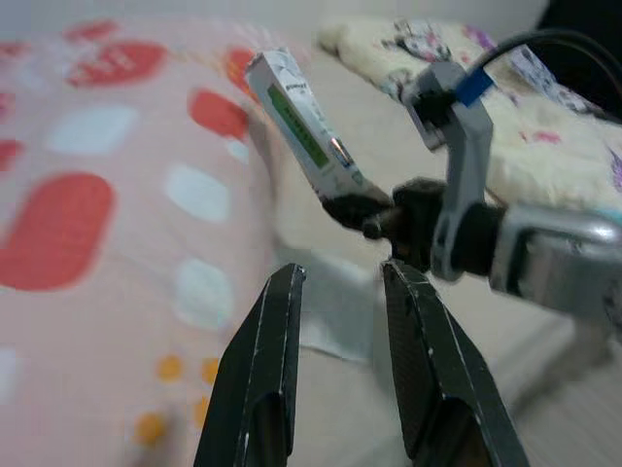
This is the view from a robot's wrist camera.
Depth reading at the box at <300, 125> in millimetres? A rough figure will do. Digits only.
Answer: 301
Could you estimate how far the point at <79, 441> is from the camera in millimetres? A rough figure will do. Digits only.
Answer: 150
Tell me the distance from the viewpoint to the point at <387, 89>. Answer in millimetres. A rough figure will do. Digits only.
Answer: 855
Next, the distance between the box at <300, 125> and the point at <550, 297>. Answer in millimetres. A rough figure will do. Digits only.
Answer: 203
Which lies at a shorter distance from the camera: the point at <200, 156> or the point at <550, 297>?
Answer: point at <550, 297>
